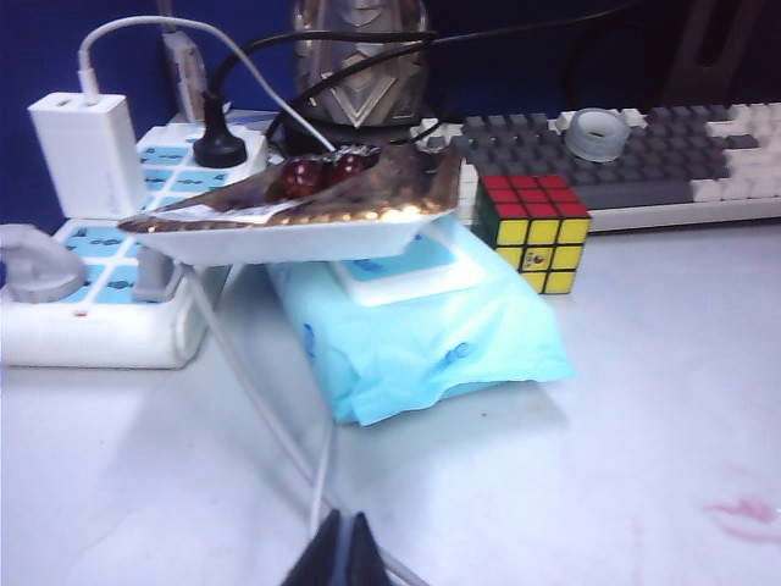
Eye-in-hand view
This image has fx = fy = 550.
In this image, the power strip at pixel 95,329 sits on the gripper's left.
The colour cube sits 25.1cm from the gripper's fingertips.
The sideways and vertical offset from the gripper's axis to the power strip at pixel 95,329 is 14.0cm to the left and 6.6cm down.
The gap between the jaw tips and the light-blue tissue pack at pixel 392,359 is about 15.1cm.
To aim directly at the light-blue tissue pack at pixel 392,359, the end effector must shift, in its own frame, down.
